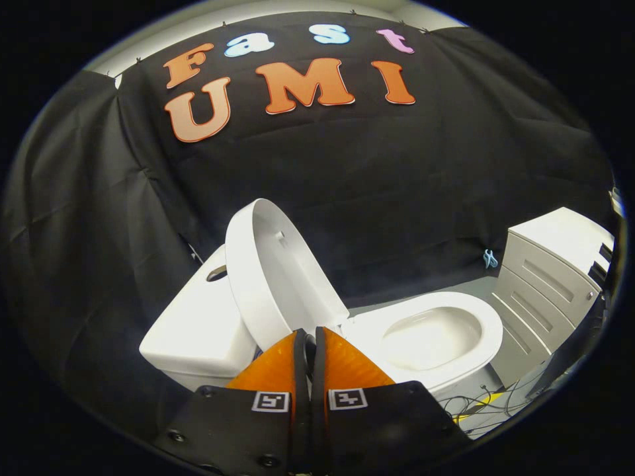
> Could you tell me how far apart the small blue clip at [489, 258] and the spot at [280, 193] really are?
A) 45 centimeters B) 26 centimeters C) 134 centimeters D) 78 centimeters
C)
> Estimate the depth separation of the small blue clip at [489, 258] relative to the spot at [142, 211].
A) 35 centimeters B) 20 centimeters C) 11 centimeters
A)
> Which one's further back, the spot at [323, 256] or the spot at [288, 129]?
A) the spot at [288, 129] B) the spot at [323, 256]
B)
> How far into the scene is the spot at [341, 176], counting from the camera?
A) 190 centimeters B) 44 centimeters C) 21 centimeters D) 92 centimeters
D)
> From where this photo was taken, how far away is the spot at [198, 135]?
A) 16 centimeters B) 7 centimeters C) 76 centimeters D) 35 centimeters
C)
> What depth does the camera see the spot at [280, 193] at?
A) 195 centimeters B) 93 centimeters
B)
